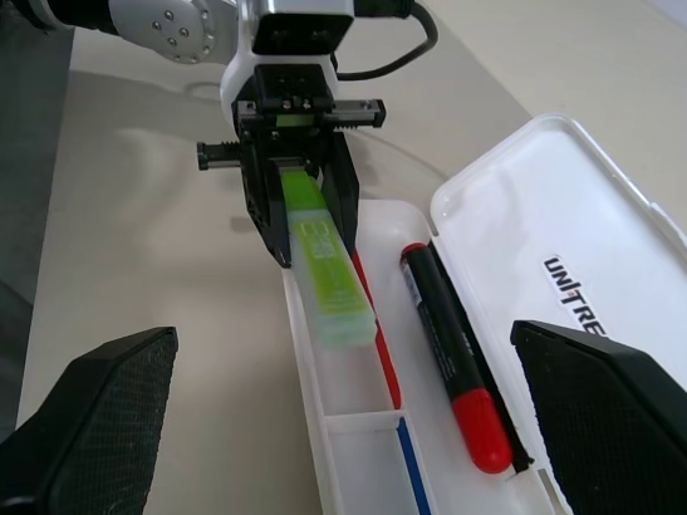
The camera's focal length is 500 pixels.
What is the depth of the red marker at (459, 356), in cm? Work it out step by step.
True size ≈ 1.8 cm
Endpoints: (438, 365), (472, 352)
Size in pixels = √((472 − 438)² + (365 − 352)²) = 36 px
Distance = focal length × true size ÷ size in pixels = 500 × 1.8 ÷ 36 = 25.0 cm
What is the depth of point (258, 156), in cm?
25.8
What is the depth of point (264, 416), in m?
0.219
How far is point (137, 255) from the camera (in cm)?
27.2
